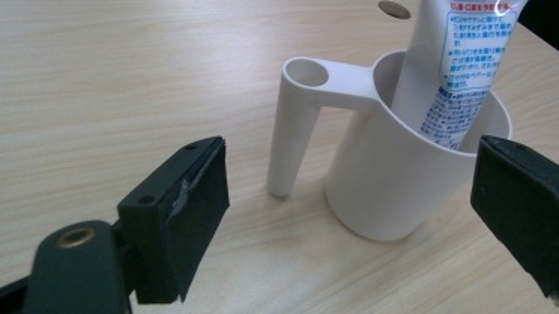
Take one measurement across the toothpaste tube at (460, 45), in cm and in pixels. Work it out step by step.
Actual size ≈ 4.1 cm
Opposite edges: (416, 25), (498, 63)
Size in the image = √((498 − 416)² + (63 − 25)²) = 90 px
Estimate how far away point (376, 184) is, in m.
0.17
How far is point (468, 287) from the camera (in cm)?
20.4
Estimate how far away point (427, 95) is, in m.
0.15
